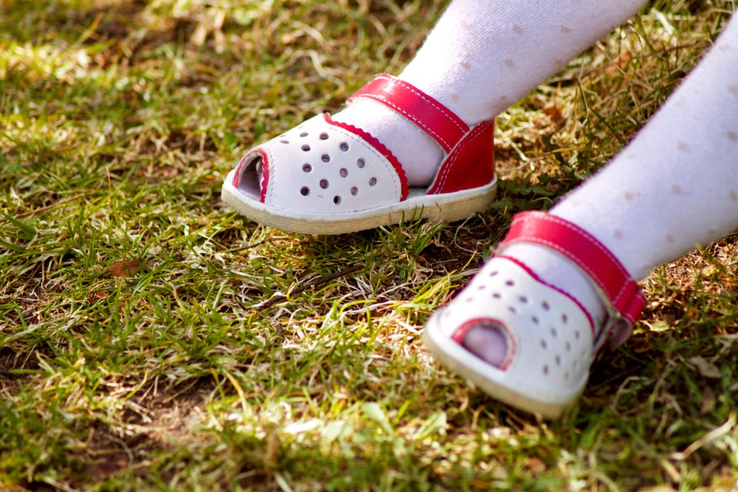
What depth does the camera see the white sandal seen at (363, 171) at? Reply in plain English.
Measured from the camera, the white sandal seen at (363, 171) is 60.0 cm away.
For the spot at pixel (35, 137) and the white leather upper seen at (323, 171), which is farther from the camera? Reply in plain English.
Seen from the camera, of the spot at pixel (35, 137) and the white leather upper seen at (323, 171) the further one is the spot at pixel (35, 137).
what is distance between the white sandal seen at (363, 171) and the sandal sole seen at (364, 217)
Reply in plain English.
The white sandal seen at (363, 171) and the sandal sole seen at (364, 217) are 2.5 cm apart.
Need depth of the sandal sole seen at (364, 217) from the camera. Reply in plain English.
The sandal sole seen at (364, 217) sits 60.8 cm from the camera.
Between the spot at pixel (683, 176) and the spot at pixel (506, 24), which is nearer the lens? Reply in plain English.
Looking at the spot at pixel (506, 24) and the spot at pixel (683, 176), what sits nearer the lens is the spot at pixel (683, 176).
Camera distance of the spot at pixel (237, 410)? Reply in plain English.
The spot at pixel (237, 410) appears at a camera distance of 53.2 cm.
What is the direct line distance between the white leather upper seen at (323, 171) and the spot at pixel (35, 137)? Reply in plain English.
The white leather upper seen at (323, 171) and the spot at pixel (35, 137) are 22.9 cm apart.
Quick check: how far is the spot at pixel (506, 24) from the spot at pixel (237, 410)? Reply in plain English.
The vector from the spot at pixel (506, 24) to the spot at pixel (237, 410) has a length of 24.4 cm.
